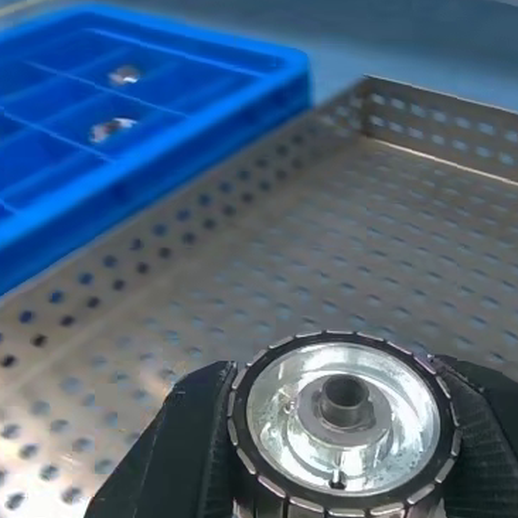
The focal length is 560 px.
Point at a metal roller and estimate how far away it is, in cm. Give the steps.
Position in the image: (343, 432)
Edges: (237, 455), (456, 455)
Size in pixels = 456 - 237 = 219 px
Actual size ~ 3.1 cm
Distance from the camera = focal length * actual size / size in pixels = 560 * 3.1 / 219 = 7.9 cm
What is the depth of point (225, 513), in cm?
7.7
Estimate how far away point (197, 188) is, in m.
0.308
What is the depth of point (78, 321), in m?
0.283
